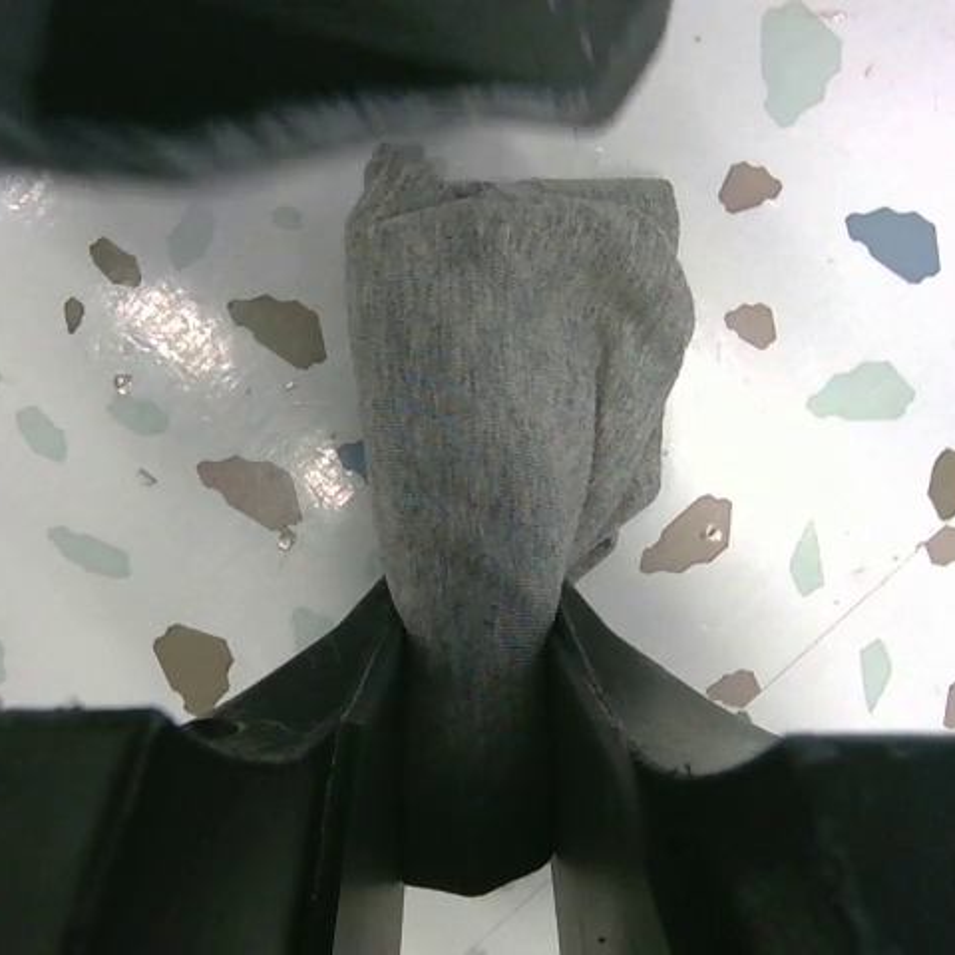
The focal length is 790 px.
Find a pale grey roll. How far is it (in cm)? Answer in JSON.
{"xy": [522, 309], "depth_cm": 10.8}
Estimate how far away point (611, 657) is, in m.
0.098
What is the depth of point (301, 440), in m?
0.147
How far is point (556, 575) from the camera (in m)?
0.113
